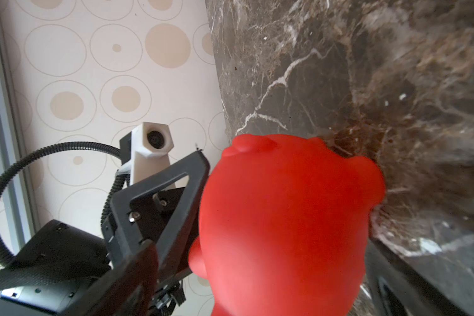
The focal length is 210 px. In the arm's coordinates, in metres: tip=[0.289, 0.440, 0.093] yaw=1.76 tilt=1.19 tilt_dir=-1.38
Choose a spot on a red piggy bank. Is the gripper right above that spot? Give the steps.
Red piggy bank: pixel (275, 226)
Where the gripper would land: (369, 210)
Error right in the image: about -0.003 m
Error up in the image: about 0.009 m (as if seen from straight overhead; perspective puts the point's pixel below the landing spot)
Image right, in the arm's axes = (cos(yaw), sin(yaw)) = (cos(1.76), sin(1.76)) = (-0.188, 0.982)
Image up, in the arm's axes = (-sin(yaw), cos(yaw)) = (-0.982, -0.188)
Move = error right * image right + error up * image up = -0.003 * (-0.188, 0.982) + 0.009 * (-0.982, -0.188) = (-0.008, -0.005) m
Goal = tip + move = (0.289, 0.440) + (-0.008, -0.005) = (0.281, 0.435) m
Length of the move = sqrt((-0.008)^2 + (-0.005)^2) = 0.009 m
Lined up (within 0.02 m)? 0.009 < 0.02, so yes
